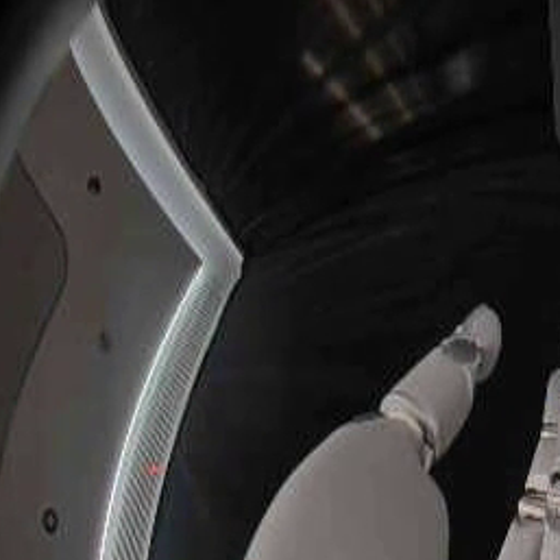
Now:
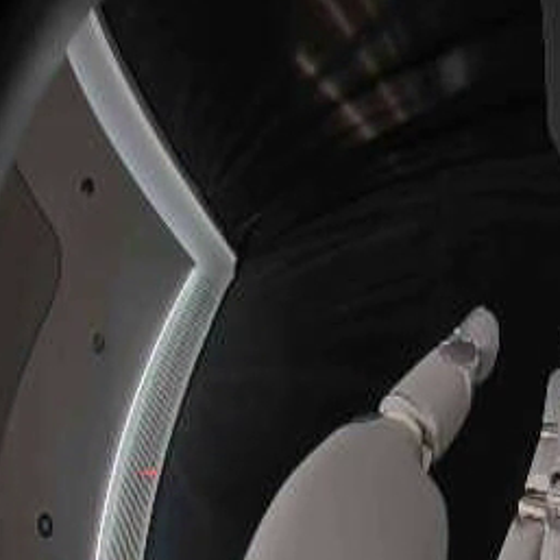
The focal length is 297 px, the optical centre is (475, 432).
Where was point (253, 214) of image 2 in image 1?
[260, 214]
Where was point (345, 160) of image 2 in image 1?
[351, 159]
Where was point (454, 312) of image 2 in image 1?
[456, 311]
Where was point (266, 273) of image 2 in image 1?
[272, 272]
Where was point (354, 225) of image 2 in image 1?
[359, 225]
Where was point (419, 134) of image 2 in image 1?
[425, 134]
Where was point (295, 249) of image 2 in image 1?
[300, 249]
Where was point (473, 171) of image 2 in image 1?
[479, 171]
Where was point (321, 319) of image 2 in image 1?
[326, 319]
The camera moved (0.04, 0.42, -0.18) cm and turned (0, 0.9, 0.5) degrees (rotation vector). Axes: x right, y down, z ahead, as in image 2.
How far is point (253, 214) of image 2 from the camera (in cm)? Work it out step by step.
In image 1: (260, 214)
Lens distortion: too large to triangulate
Depth by eye ≈ 125.4 cm
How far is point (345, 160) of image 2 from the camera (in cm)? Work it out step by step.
In image 1: (351, 159)
Lens distortion: too large to triangulate
Depth by eye ≈ 118.6 cm
